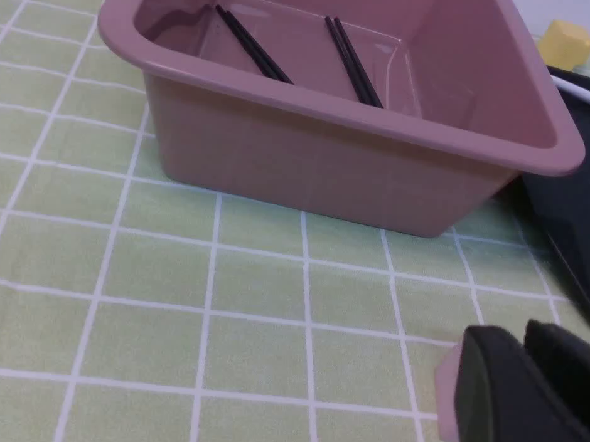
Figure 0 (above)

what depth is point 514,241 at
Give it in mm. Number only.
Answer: 357
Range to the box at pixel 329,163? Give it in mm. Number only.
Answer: 281
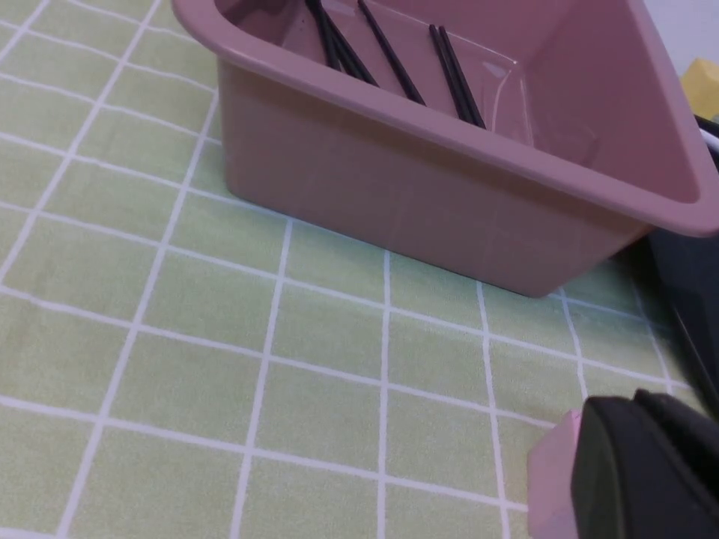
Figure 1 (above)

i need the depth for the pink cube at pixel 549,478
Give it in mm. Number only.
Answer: 248
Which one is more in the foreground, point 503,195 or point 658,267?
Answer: point 503,195
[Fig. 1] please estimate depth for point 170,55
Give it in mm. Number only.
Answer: 365
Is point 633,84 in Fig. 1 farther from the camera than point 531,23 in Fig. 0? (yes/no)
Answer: no
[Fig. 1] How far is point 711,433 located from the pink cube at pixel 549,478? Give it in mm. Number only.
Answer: 154
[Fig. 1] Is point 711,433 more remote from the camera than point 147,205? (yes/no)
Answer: no
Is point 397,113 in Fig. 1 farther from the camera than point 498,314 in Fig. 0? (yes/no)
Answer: no
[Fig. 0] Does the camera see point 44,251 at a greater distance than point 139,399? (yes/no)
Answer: yes
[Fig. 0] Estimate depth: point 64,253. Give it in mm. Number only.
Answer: 260
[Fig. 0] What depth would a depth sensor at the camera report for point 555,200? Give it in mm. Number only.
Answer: 387
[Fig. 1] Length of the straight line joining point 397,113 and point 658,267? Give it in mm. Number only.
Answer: 185
